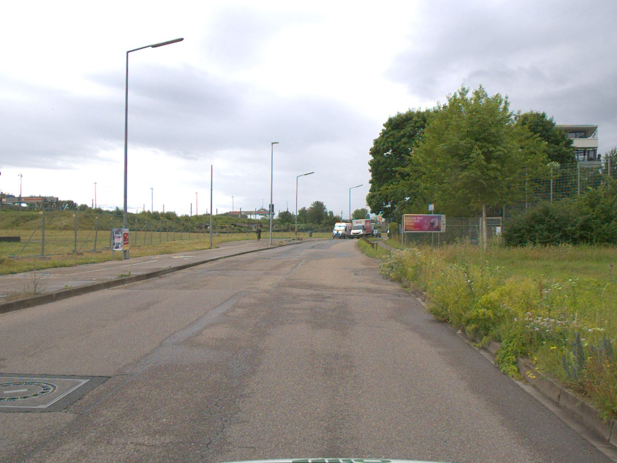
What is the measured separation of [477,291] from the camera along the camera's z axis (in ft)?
31.0

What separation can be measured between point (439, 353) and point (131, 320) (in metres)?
4.93

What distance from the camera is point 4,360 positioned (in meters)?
6.81

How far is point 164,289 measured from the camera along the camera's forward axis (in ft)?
48.3

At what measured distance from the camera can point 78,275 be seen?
55.0 feet

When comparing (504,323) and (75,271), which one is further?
(75,271)

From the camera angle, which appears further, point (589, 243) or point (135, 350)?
point (589, 243)

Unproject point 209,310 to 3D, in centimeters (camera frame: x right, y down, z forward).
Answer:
(-176, 134, 1106)

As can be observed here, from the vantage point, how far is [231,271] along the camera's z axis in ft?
67.5

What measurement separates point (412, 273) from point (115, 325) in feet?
28.8

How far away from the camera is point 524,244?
25909mm

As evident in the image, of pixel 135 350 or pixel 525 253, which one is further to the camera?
pixel 525 253

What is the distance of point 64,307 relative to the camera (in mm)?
11235

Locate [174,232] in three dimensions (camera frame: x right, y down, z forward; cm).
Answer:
(-1286, 9, 5996)

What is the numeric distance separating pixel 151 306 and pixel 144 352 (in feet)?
14.4

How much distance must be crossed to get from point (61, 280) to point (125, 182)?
11.2 m

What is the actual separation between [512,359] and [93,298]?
349 inches

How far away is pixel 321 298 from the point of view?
42.8ft

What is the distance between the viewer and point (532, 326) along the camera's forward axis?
280 inches

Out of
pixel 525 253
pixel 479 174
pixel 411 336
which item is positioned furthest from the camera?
pixel 479 174

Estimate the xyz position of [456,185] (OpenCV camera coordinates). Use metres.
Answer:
(7.05, -2.06, 29.58)

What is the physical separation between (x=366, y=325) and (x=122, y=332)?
145 inches

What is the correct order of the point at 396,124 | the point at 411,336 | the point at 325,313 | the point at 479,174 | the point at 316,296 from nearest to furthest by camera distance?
1. the point at 411,336
2. the point at 325,313
3. the point at 316,296
4. the point at 479,174
5. the point at 396,124
